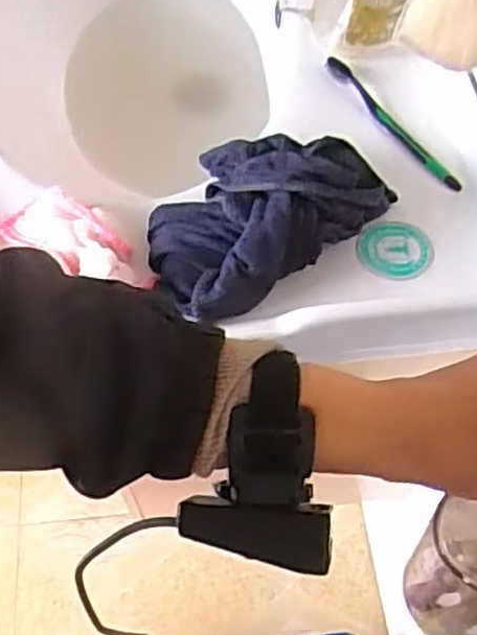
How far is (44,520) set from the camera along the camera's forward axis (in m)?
1.28

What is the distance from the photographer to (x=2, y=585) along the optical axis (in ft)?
3.96

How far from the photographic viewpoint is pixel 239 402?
0.30 meters

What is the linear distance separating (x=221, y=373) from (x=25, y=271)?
3.59 inches

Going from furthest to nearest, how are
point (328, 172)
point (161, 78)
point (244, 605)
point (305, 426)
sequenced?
point (244, 605)
point (161, 78)
point (328, 172)
point (305, 426)

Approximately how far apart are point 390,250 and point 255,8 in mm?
411

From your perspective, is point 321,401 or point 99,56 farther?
point 99,56

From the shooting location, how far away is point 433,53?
0.49 m

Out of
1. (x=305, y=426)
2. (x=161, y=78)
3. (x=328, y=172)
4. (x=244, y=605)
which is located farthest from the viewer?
(x=244, y=605)

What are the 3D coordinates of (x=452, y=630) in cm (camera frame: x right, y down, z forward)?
(12.6, 18.5, 43.1)

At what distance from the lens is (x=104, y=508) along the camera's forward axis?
1279 mm

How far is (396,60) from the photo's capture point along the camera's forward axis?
2.133 ft

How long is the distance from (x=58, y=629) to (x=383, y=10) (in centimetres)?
104.2

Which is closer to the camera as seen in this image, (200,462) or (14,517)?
(200,462)

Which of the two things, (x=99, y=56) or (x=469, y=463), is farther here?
(x=99, y=56)

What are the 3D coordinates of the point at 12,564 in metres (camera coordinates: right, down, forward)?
(-0.388, 0.424, 1.220)

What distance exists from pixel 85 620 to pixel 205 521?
0.98 meters

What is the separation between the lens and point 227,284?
0.50 meters

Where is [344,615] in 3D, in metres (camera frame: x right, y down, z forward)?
(0.171, 0.482, 1.174)

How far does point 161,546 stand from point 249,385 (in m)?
1.01

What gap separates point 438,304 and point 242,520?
9.56 inches

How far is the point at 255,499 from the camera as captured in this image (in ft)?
1.07

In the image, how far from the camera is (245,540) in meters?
0.33
